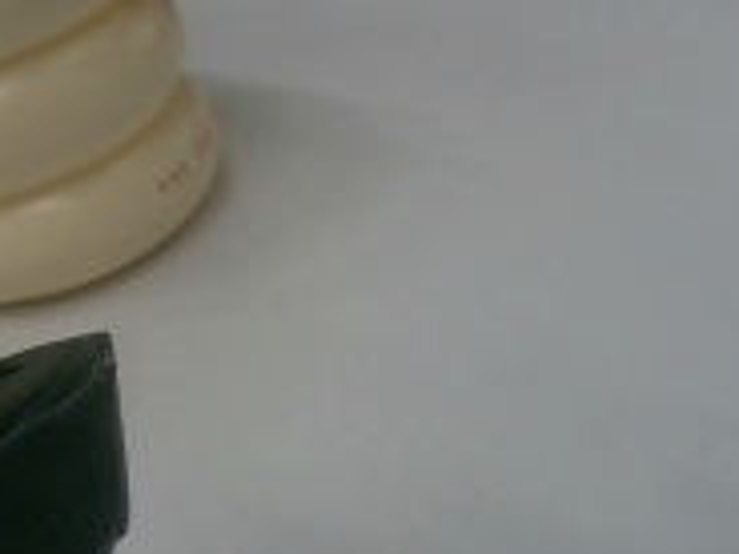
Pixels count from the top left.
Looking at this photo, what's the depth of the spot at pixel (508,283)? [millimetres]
~219 mm
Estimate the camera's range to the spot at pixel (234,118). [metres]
~0.308 m
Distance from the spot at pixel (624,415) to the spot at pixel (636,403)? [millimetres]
~4 mm
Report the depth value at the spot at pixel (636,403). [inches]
~7.2 in
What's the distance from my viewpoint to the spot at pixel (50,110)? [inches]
~8.4 in
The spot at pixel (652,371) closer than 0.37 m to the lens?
yes
